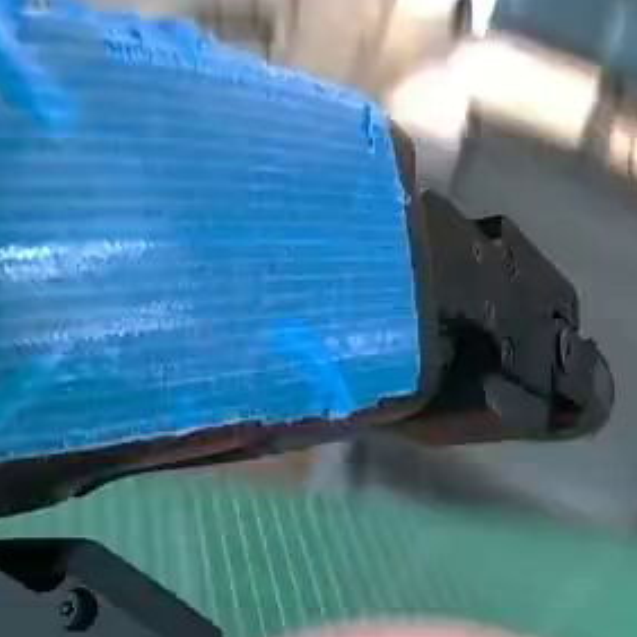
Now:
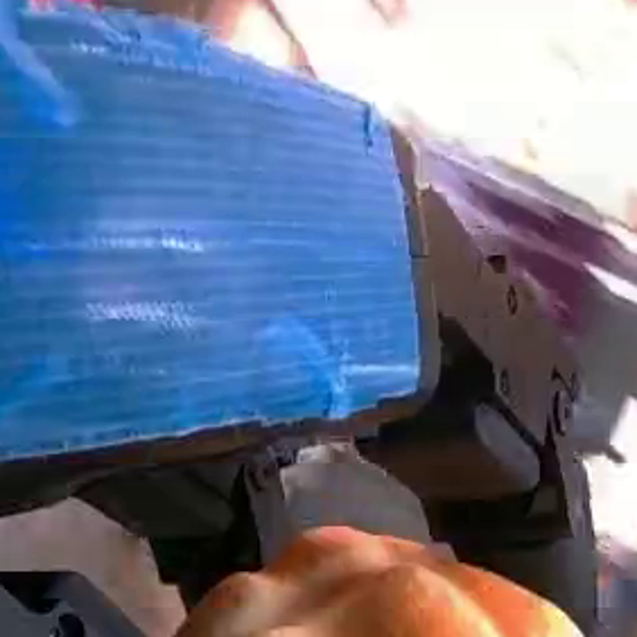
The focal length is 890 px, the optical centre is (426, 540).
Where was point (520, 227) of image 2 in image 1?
out of view
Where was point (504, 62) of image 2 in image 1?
out of view
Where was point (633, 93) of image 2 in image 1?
out of view
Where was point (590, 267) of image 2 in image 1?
out of view
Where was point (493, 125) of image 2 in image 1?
out of view
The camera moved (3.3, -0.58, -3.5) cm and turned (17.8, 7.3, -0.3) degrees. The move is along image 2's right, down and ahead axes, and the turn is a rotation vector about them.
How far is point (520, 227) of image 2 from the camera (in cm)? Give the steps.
Same point in image 1: out of view, so can't triangulate
Depth by eye ≈ 120.6 cm
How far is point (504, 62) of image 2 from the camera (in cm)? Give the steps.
Same point in image 1: out of view, so can't triangulate
Depth by eye ≈ 344.0 cm
